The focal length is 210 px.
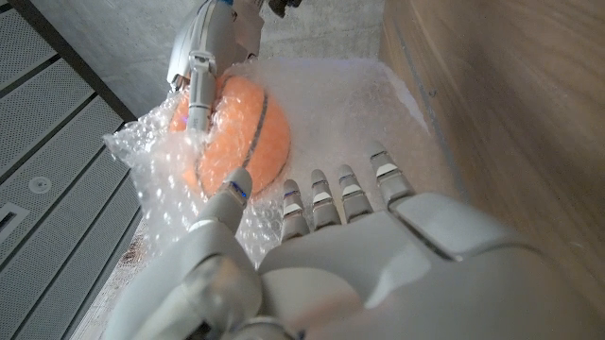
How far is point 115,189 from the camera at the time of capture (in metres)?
1.26

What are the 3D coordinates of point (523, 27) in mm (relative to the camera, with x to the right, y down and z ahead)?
(206, -124, 192)

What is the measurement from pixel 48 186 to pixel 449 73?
1547mm

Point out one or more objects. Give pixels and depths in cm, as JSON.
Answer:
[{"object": "loose wrap", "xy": [162, 161], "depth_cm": 17.5}, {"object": "ball", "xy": [236, 137], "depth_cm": 16.8}]

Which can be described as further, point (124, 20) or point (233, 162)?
point (124, 20)

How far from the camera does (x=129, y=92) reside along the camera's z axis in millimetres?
1260

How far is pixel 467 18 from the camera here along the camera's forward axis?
0.900 ft

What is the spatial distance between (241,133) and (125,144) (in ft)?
0.36

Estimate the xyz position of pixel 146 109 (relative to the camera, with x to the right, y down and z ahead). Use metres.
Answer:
(-0.963, -0.390, 1.342)

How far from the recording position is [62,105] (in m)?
1.05

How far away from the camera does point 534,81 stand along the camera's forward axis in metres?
0.18

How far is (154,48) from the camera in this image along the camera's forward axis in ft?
3.47

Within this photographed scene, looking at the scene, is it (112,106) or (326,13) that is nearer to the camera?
(326,13)

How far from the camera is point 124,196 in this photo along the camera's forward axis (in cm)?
131.2

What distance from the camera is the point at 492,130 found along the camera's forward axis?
23.4cm

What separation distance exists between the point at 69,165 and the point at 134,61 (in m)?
0.58

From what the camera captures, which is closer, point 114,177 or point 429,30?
point 429,30

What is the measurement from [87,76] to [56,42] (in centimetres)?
15.5
